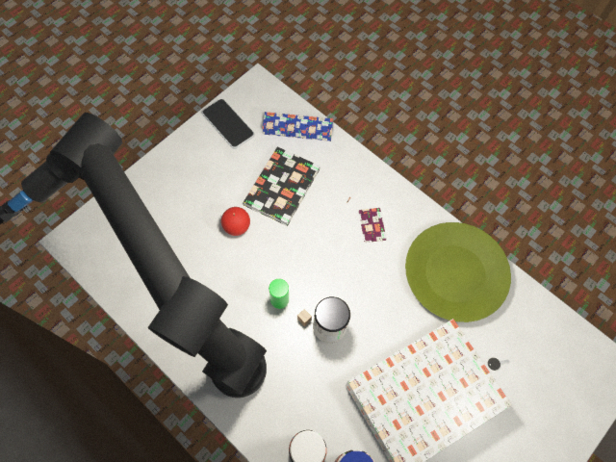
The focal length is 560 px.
Please report the distance between the lens and the spot at 462,278. In cm, please. Leave out the unit.
128

If I'm looking through this camera, how far away is the jar @ 307,447 in cm? Leave out the unit.
103

Say how far the plate @ 458,271 is from the spot at 84,160. In cm, please. Leave out the unit.
83

Is the separation between the cylinder @ 279,293 and the camera under 200 cm?
Yep.

What distance separates the plate @ 458,271 from the camera in cm? Leave out the unit.
129

In terms of distance to the camera, which is greater: the spot at 398,281 or the spot at 84,160?
spot at 398,281

